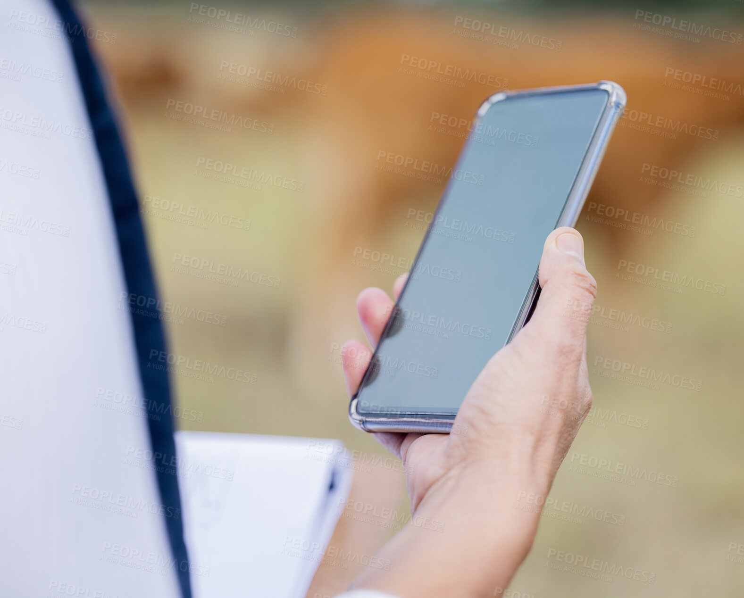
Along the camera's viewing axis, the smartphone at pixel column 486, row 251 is thirty centimetres out.
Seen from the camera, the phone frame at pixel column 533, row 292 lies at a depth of twenty-eight centimetres.
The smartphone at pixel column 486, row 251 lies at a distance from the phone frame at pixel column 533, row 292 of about three centimetres.
